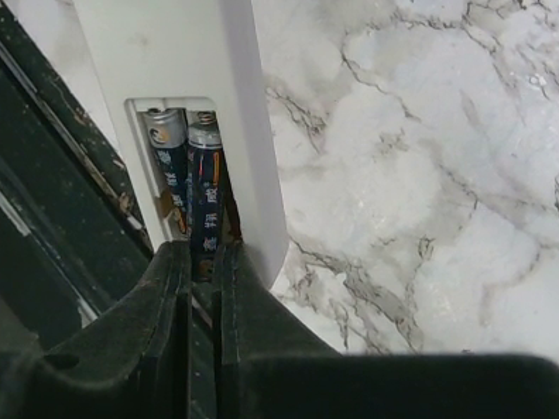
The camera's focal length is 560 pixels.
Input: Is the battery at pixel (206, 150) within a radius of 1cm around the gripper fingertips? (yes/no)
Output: no
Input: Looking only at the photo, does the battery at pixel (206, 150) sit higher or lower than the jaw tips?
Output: higher
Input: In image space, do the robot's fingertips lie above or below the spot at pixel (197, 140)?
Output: below
